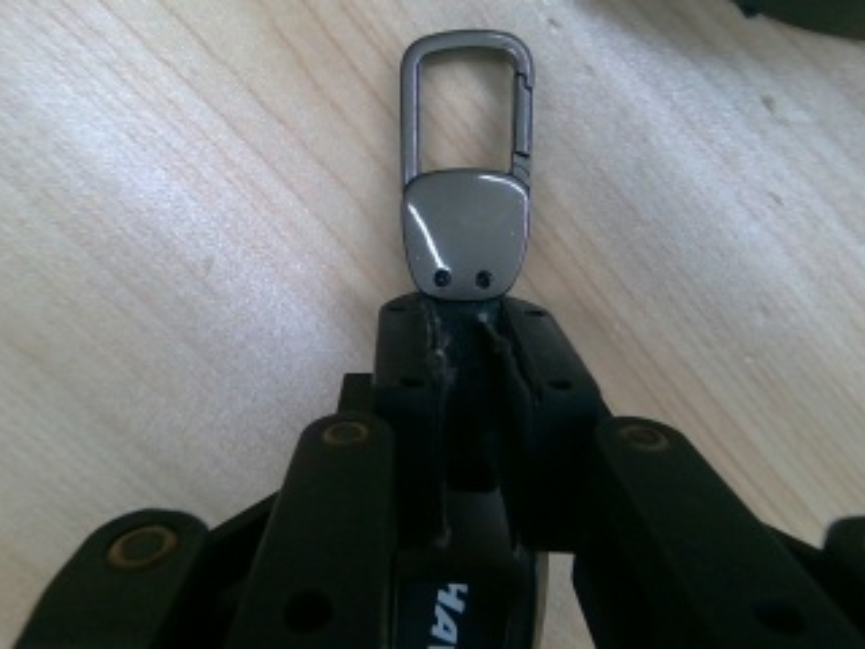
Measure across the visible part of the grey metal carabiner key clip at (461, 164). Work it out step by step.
Physical size ≈ 2.1 cm
Edges: (404, 164), (528, 164)
Size in pixels = 528 − 404 = 124 px
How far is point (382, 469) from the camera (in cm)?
6.6
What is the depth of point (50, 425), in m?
0.113
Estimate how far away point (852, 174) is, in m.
0.104
